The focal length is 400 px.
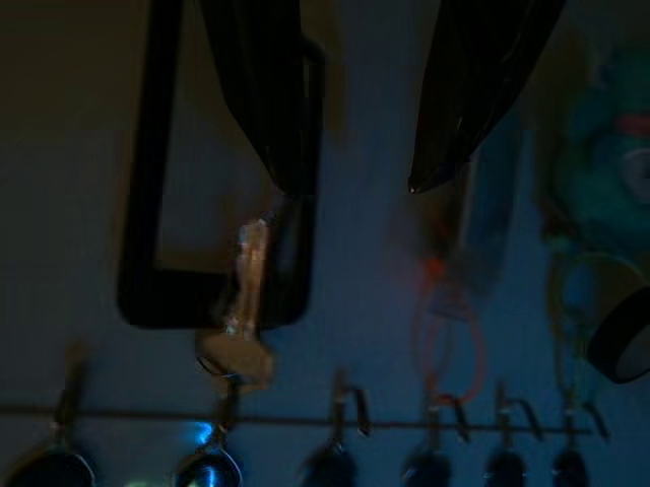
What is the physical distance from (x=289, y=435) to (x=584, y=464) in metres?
0.179

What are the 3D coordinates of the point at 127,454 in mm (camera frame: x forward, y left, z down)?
(127, 61, 63)

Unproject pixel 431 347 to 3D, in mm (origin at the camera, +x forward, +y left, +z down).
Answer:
(176, -46, 42)

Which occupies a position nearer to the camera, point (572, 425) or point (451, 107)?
point (451, 107)

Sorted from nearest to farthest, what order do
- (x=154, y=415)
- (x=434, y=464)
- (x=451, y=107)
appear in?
(x=451, y=107) < (x=154, y=415) < (x=434, y=464)

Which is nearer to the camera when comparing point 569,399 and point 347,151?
point 347,151

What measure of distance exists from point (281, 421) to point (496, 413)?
0.364ft

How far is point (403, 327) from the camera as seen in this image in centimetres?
16.9

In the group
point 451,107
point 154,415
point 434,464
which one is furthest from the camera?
point 434,464

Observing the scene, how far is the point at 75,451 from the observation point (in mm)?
121

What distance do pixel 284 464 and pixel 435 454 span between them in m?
0.073

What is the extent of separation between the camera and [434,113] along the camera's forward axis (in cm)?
8.7

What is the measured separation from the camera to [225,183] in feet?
0.405

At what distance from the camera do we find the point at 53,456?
0.389 feet

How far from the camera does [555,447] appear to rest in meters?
0.215

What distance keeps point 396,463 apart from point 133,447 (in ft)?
0.343

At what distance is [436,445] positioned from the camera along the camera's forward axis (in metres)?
0.181

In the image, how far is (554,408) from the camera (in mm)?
213

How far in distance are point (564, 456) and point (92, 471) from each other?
0.224 metres

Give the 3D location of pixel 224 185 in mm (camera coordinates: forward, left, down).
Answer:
(123, 30, -19)

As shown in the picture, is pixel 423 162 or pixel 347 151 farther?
pixel 347 151

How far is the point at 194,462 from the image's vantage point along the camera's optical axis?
0.439 ft

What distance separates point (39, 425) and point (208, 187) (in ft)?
0.273
